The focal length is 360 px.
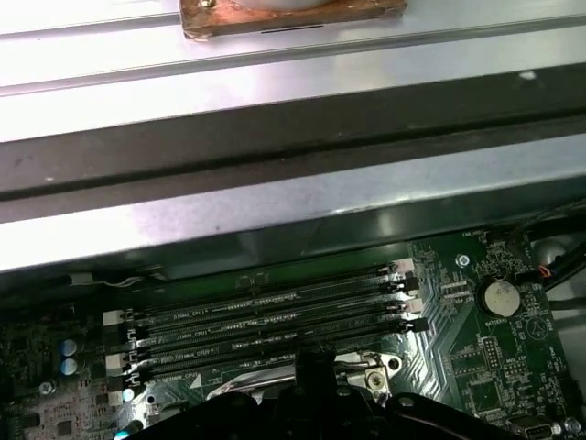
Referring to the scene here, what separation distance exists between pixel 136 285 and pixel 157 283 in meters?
0.011

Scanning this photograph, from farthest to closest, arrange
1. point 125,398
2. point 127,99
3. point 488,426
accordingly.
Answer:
point 127,99, point 125,398, point 488,426

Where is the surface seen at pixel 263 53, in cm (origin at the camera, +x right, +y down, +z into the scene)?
(-2.0, -12.0, 25.3)

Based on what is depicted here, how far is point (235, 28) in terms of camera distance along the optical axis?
25.0 centimetres

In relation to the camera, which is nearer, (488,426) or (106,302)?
(488,426)

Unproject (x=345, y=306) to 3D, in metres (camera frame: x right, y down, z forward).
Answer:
(0.029, 0.044, 0.198)

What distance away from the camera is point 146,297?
0.639ft

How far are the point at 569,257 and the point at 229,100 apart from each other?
239mm

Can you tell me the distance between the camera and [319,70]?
25.3 centimetres

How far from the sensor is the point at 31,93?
0.235 meters

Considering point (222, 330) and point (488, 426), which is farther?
point (222, 330)

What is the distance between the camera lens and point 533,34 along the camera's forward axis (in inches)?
10.33

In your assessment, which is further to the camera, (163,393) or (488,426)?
(163,393)

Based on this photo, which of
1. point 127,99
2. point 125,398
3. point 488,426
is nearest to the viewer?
point 488,426

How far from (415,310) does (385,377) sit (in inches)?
1.52

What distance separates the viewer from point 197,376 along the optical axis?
0.618ft

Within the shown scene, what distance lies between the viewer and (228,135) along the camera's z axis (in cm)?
5.3

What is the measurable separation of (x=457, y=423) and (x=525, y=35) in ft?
0.927

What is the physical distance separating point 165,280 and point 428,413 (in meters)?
0.141

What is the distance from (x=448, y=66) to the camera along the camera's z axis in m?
0.258

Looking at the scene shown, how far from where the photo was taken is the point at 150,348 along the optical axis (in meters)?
0.187

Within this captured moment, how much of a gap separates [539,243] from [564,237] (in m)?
0.018

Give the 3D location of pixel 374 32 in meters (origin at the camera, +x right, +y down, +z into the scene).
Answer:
(0.059, -0.139, 0.261)
